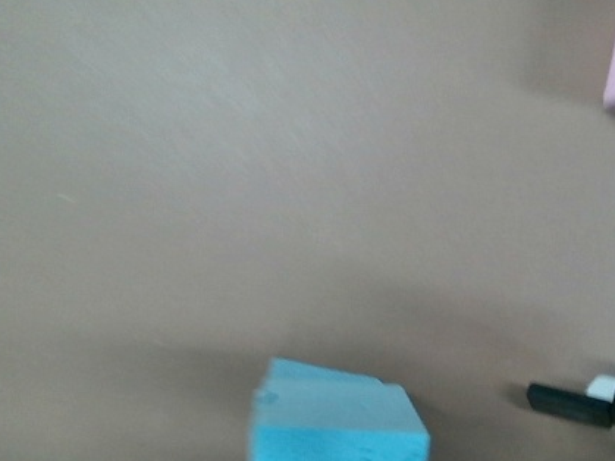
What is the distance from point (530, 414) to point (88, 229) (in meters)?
0.258

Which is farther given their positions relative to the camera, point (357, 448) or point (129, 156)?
point (129, 156)

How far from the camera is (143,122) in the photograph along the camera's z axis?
0.981 ft

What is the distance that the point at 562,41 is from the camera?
30.0 centimetres

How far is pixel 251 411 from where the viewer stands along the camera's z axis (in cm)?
30.3

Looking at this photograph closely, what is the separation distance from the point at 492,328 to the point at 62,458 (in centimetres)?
24.2

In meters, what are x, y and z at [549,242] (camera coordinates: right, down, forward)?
(0.132, 0.007, 0.302)

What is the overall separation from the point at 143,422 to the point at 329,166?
0.168 meters

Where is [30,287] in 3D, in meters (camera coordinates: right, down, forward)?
(-0.143, 0.030, 0.301)

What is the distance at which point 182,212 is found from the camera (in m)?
0.300

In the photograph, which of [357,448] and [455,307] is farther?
[455,307]

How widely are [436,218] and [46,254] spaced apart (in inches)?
8.05

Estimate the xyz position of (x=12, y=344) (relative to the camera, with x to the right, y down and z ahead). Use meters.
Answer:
(-0.154, 0.060, 0.301)

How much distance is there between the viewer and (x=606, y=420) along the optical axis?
246 millimetres

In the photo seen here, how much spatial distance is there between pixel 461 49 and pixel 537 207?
93 mm

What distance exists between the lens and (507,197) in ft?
0.988

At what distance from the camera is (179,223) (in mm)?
300

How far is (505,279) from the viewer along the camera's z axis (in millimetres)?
302

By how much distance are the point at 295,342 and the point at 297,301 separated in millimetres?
22

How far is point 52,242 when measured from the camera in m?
0.300
